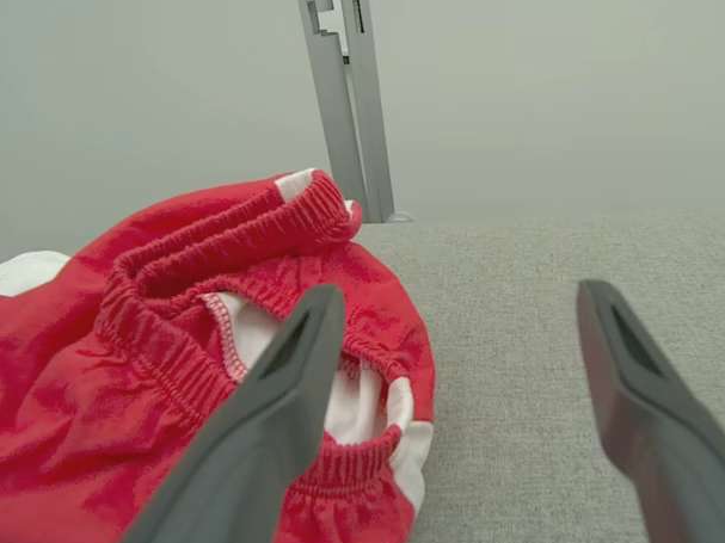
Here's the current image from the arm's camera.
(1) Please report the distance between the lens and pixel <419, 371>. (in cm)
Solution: The camera is 22.4cm from pixel <419, 371>.
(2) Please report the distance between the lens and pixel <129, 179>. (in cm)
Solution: The camera is 82.9cm from pixel <129, 179>.
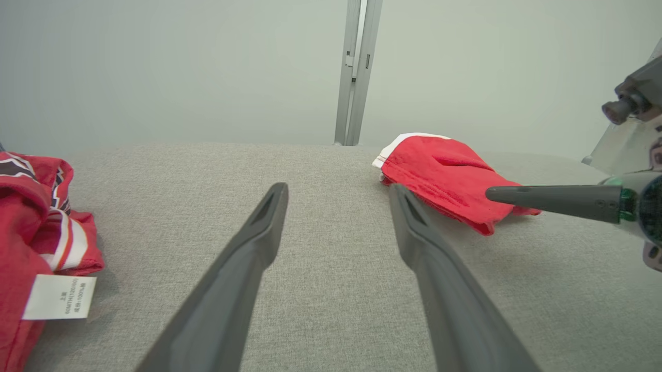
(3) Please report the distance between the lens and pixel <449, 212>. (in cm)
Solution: The camera is 25.3cm from pixel <449, 212>.
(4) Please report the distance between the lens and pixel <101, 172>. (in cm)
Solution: The camera is 33.6cm from pixel <101, 172>.
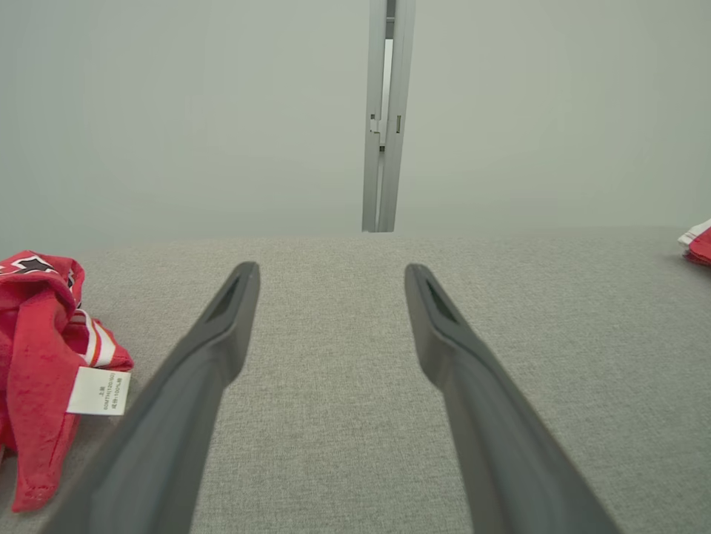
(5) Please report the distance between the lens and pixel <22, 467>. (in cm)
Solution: The camera is 17.6cm from pixel <22, 467>.
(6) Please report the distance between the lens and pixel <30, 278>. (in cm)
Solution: The camera is 19.8cm from pixel <30, 278>.
